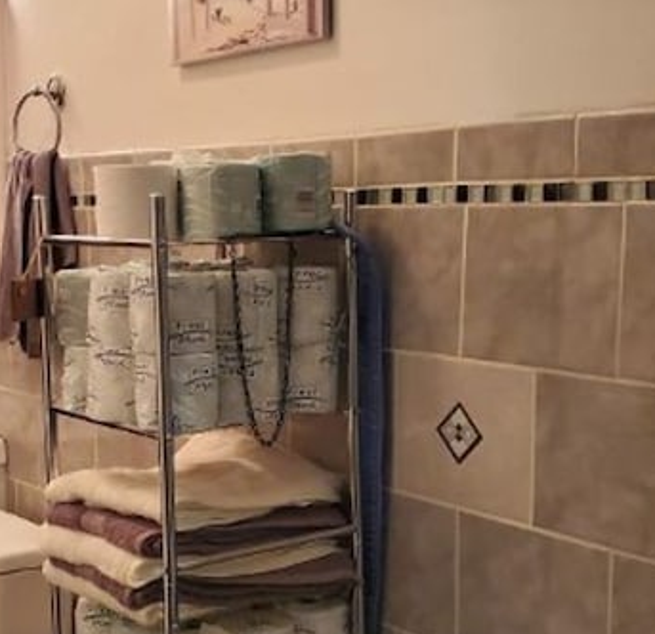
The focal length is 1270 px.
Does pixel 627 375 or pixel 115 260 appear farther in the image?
pixel 115 260

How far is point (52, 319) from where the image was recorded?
1907 millimetres

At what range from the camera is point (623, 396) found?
1490 mm

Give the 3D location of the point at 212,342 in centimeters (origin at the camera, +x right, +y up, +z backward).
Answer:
(-15, -3, -169)

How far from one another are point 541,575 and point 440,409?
262 millimetres

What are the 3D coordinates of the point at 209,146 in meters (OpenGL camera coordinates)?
(-0.19, 0.28, -2.08)

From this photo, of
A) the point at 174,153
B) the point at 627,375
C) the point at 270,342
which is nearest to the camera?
the point at 627,375

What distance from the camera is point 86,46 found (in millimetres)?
2366

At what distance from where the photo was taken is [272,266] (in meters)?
1.85

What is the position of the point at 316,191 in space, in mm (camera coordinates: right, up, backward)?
(-16, 170, -1741)

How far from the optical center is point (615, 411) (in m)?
1.50

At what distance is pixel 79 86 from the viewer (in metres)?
2.40

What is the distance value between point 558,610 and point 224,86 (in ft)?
3.23

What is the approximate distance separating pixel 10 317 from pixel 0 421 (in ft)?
2.44

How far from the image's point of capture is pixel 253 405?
5.69ft

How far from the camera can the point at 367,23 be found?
1.80 meters

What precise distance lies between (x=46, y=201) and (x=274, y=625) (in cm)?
99

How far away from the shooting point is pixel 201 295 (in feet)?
5.51

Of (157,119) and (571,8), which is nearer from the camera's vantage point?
(571,8)

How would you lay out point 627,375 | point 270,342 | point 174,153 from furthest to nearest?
point 174,153 > point 270,342 > point 627,375

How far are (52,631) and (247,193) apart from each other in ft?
3.04

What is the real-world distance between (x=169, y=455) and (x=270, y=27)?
0.69m

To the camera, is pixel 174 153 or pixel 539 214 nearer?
pixel 539 214
